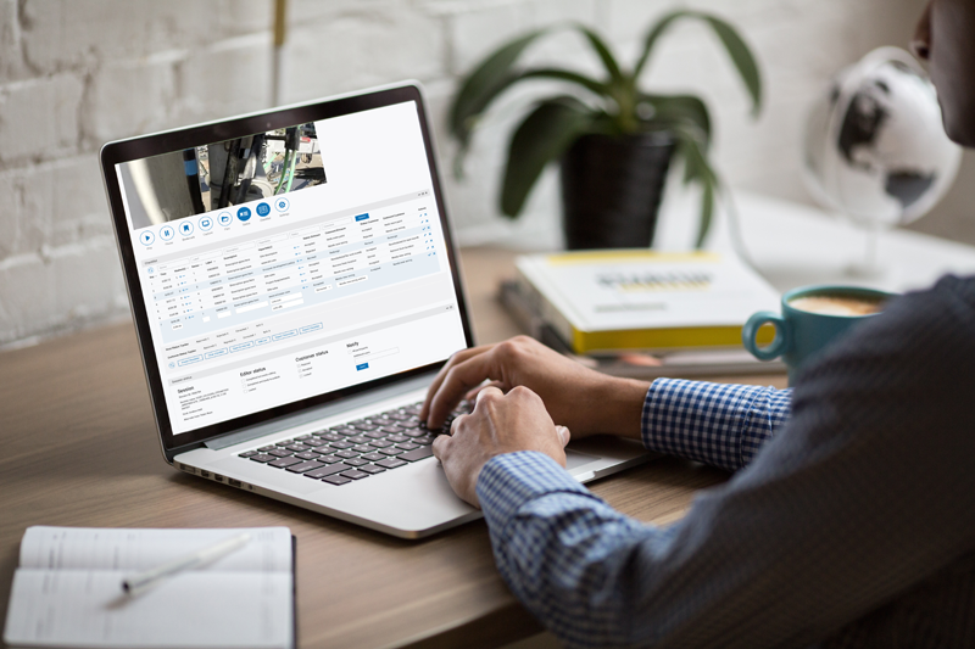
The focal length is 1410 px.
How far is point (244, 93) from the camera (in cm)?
147.7
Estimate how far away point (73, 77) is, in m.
1.353
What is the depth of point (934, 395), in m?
0.843
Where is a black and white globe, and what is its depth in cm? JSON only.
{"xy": [880, 143], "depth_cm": 152.4}
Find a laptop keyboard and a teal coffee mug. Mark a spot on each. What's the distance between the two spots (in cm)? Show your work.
Laptop keyboard: at (355, 446), depth ≈ 111.0 cm
Teal coffee mug: at (812, 322), depth ≈ 116.5 cm
Gap across the image ≈ 38.5 cm
Depth gap = 116.5 - 111.0 = 5.5 cm
Total distance = √(gap across the image² + depth gap²) = √(38.5² + 5.5²) = 38.9 cm
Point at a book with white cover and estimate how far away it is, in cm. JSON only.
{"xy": [645, 298], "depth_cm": 134.1}
